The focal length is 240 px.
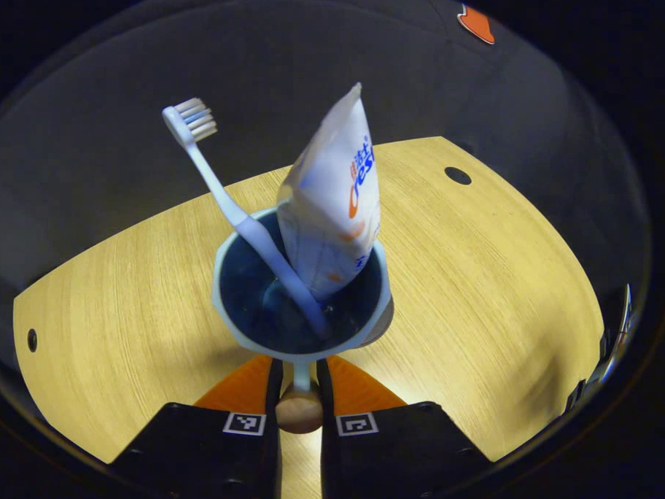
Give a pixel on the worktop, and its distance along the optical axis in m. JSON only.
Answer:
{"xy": [482, 276], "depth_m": 0.242}

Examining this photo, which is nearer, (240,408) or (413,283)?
(240,408)

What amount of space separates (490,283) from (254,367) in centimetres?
27.4

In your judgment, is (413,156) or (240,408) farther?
(413,156)

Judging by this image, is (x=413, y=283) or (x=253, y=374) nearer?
(x=253, y=374)

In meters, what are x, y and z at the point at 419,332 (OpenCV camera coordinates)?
(0.087, 0.089, 0.202)

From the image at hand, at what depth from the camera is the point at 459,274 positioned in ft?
0.79

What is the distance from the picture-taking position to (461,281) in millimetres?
236

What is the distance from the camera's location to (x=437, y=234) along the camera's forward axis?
0.27 meters

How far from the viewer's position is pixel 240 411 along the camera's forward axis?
0.06 meters

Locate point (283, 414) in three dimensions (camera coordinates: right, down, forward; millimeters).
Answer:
(-16, 76, 71)

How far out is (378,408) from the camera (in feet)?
0.23

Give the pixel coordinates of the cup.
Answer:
(254, 300)

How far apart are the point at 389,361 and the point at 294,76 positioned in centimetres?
34.4

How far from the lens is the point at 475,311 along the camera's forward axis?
216 mm

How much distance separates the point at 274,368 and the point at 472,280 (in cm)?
23.9

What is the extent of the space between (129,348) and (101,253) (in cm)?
17.2

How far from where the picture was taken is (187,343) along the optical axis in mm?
180

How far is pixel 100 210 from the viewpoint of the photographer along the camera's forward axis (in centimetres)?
18.7
